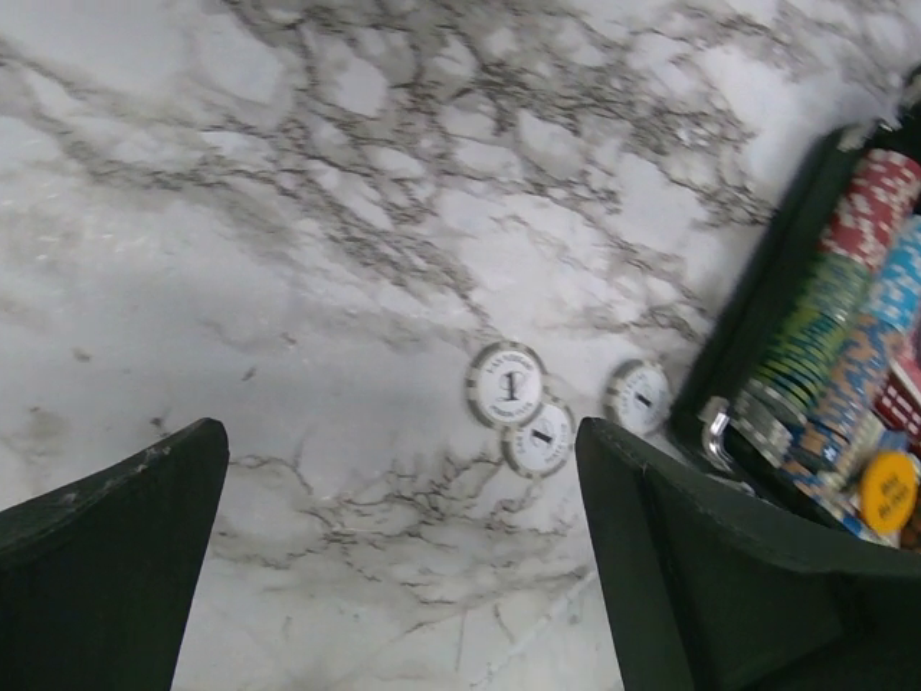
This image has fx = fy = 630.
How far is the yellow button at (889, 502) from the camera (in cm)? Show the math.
Physical span ≈ 4.7 cm
Edges: (889, 452), (889, 531)
Span in the image = 531 - 452 = 79 px
Distance from the camera = focal length × physical span / span in the image = 630 × 4.7 / 79 = 37.5 cm
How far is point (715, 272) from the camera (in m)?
0.333
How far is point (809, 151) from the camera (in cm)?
35.6
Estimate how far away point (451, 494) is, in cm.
27.5
